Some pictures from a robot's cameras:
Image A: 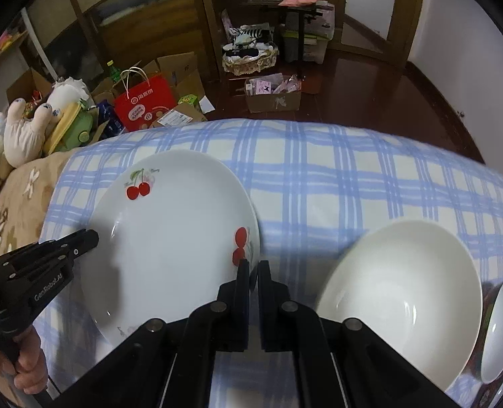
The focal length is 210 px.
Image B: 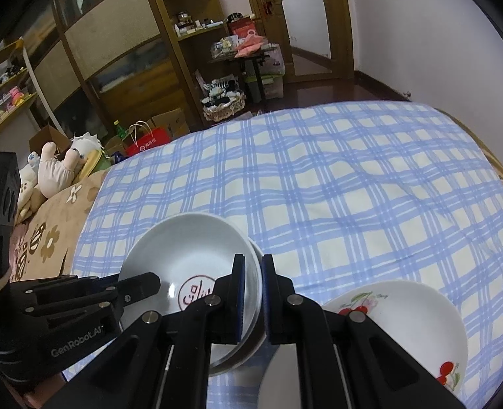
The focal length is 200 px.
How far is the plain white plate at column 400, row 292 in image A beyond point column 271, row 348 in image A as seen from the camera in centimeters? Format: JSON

{"result_cm": 6.1}

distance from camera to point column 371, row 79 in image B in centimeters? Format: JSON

{"result_cm": 140.4}

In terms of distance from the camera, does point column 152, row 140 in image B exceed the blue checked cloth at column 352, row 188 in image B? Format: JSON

{"result": true}

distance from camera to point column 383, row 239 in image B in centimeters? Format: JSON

{"result_cm": 17.6}

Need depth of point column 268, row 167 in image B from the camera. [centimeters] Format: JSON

{"result_cm": 28.9}

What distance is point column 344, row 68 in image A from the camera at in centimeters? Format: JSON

{"result_cm": 109.0}

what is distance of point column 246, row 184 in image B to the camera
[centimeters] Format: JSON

{"result_cm": 27.4}

